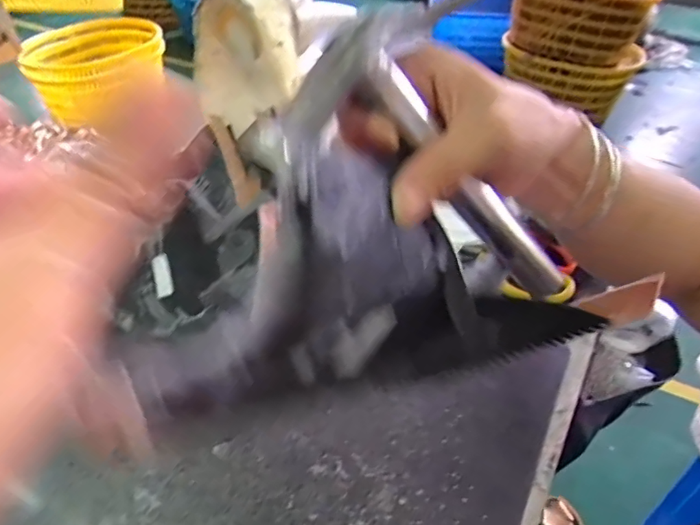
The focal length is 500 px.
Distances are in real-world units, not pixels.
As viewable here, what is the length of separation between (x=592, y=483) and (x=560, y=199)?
111.2 cm

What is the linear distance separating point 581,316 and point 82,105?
257.3 cm

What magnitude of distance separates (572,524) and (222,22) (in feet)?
3.858

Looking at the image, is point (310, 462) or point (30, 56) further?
point (30, 56)

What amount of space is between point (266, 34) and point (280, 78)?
50 mm

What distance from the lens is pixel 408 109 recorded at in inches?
8.58

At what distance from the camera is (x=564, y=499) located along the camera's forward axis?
112.7cm

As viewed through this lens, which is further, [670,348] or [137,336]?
[670,348]

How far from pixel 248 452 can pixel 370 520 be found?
0.357ft

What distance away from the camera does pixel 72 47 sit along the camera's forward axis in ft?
7.256

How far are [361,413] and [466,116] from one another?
288mm

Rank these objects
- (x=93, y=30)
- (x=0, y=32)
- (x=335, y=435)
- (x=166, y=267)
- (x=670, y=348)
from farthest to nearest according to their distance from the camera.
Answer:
(x=93, y=30)
(x=0, y=32)
(x=670, y=348)
(x=166, y=267)
(x=335, y=435)

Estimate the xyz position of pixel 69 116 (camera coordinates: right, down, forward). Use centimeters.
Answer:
(-128.4, -66.8, 230.1)

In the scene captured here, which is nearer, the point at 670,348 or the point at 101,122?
the point at 670,348

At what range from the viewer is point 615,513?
3.642 feet

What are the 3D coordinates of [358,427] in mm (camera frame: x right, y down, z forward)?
(7, 138, 423)

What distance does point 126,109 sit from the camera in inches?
95.97

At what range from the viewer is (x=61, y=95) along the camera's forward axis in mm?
2216

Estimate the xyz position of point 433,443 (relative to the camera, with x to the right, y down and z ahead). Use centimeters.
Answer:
(6.9, 14.9, 41.5)

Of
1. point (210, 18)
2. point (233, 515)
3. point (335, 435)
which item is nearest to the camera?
point (233, 515)

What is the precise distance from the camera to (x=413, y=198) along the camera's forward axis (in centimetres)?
21.1

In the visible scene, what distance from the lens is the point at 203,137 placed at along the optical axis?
538mm

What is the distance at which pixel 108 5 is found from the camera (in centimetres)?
198.9
